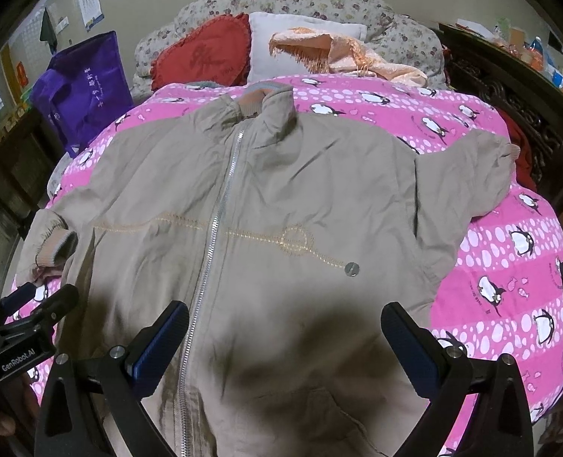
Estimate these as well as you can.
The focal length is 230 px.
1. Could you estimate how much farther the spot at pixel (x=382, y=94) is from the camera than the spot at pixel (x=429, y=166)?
Subtracting the depth of the spot at pixel (x=429, y=166) from that of the spot at pixel (x=382, y=94) gives 126 millimetres.
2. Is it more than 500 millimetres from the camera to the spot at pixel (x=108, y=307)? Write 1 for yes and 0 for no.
0
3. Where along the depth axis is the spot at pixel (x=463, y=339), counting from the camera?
The spot at pixel (x=463, y=339) is at a depth of 171 millimetres.
